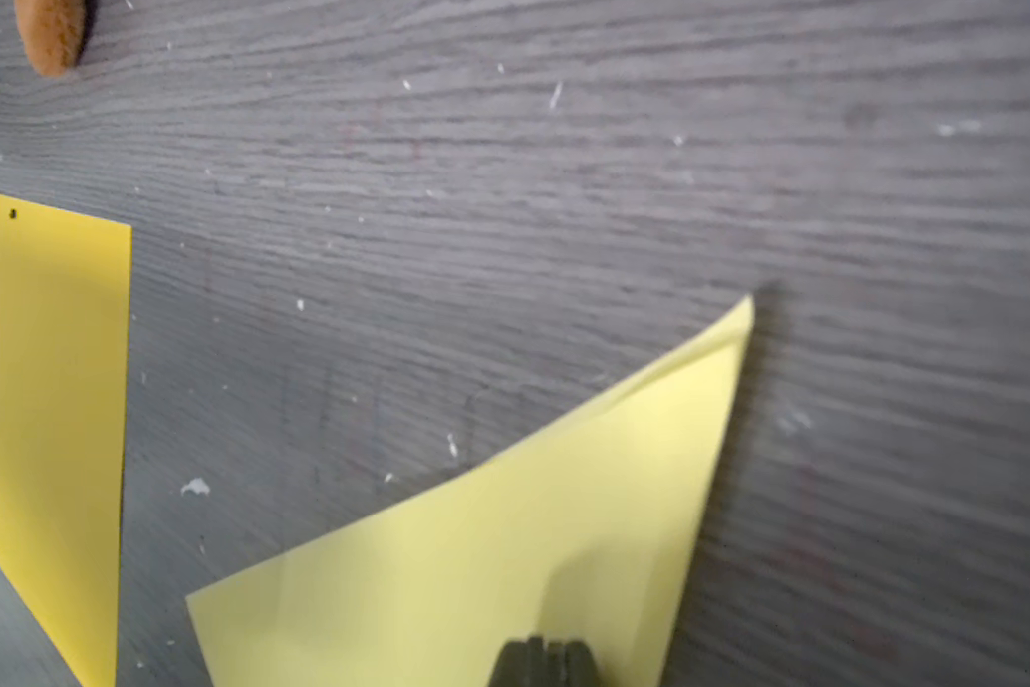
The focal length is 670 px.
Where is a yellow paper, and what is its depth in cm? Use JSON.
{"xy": [60, 254], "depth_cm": 22.8}
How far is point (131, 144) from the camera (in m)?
0.189
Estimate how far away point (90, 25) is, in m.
0.207
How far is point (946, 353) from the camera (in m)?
0.069
